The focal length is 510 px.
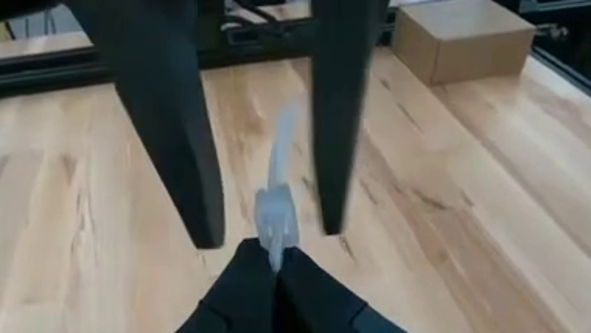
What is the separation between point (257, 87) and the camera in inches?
21.96

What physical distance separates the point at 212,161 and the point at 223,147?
1.174 ft

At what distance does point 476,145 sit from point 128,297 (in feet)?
1.058

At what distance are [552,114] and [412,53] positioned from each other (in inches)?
5.94

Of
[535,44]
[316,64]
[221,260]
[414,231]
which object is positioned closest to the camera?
[316,64]

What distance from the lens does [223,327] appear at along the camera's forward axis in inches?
2.59

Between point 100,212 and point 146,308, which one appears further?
point 100,212

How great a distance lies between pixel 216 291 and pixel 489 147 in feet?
1.407

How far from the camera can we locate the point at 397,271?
351 mm

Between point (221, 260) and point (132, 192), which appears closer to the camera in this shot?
point (221, 260)

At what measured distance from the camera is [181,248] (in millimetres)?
364

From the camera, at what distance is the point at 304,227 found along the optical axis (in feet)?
1.256

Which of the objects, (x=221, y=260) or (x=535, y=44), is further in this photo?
(x=535, y=44)

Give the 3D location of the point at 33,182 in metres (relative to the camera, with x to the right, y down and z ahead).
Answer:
(-0.235, 0.014, 0.425)

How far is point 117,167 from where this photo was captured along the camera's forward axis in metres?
0.442

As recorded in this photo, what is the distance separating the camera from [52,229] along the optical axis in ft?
1.238

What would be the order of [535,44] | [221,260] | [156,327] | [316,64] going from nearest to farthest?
1. [316,64]
2. [156,327]
3. [221,260]
4. [535,44]

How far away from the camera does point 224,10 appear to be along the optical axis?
60.2 cm

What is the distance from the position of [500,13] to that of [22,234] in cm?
52.8

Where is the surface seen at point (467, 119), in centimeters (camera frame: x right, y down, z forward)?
(16.0, -4.4, 50.4)

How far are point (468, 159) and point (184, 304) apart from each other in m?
0.272

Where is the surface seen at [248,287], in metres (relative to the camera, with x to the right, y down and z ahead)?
(-0.008, 0.019, 0.080)

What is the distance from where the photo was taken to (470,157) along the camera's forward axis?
0.453 metres
